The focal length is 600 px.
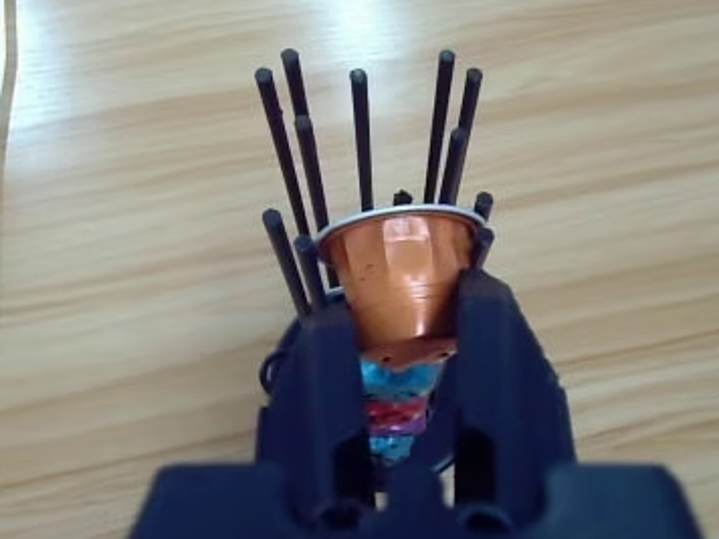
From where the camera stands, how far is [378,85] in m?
0.385

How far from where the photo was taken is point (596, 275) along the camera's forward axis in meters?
0.326

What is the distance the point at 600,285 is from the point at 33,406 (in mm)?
303

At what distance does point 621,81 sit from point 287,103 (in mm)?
210

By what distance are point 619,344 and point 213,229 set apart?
0.232 metres

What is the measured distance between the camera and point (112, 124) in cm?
37.9

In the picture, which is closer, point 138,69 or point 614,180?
point 614,180

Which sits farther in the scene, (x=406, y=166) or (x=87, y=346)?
(x=406, y=166)

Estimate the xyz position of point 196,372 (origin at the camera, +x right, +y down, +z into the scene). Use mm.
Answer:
(-83, 53, 313)

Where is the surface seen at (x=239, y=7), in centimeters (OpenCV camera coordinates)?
(-7.7, -16.9, 41.4)

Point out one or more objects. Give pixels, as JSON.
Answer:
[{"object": "black rod capsule rack", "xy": [364, 148]}, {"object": "copper capsule", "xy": [398, 273]}]

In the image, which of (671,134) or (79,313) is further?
(671,134)

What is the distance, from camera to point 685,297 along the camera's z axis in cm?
31.8

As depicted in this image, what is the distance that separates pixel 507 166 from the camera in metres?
0.358

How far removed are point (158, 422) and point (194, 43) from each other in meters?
0.240

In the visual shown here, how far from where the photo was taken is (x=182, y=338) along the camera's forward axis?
12.65 inches

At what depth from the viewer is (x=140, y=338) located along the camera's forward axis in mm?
322

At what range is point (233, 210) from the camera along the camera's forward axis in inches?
13.85
